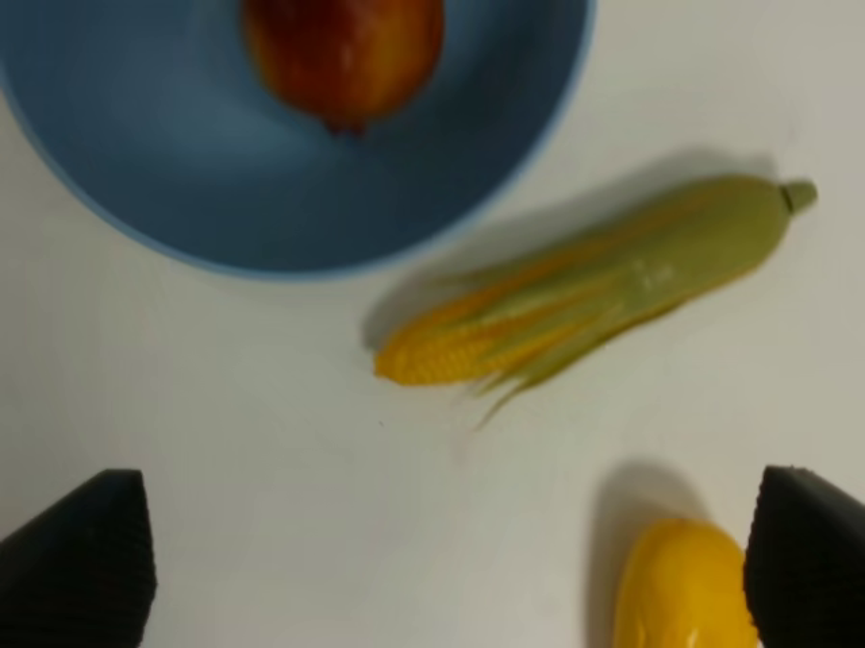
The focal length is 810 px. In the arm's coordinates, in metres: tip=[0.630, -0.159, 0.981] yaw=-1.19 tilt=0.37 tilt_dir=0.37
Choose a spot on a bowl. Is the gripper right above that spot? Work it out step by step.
Bowl: pixel (139, 97)
Where the gripper would land: (437, 389)
Offset right in the image ~ -0.118 m
Offset up in the image ~ 0.119 m
Image right, in the arm's axes = (cos(yaw), sin(yaw)) = (cos(-1.19), sin(-1.19)) = (0.372, -0.928)
Image up, in the arm's axes = (-sin(yaw), cos(yaw)) = (0.928, 0.372)
Move = offset right * image right + offset up * image up = -0.118 * (0.372, -0.928) + 0.119 * (0.928, 0.372) = (0.067, 0.154) m
Goal = tip + move = (0.630, -0.159) + (0.067, 0.154) = (0.697, -0.005) m
Length of the move = sqrt(0.067**2 + 0.154**2) = 0.168 m
Lined up (within 0.02 m)? 0.168 >= 0.02, so no
